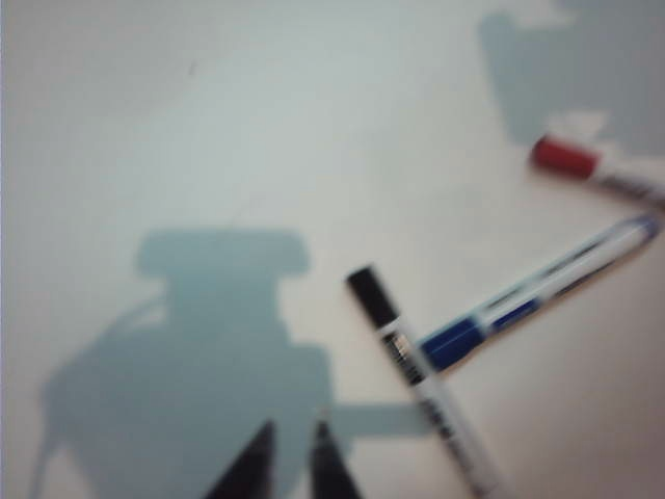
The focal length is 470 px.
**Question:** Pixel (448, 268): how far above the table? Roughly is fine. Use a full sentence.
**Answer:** Relative to the table, the height of pixel (448, 268) is 0 inches.

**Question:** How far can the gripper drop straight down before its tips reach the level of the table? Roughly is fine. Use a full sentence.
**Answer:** The tool tip's height over the table is 6 inches.

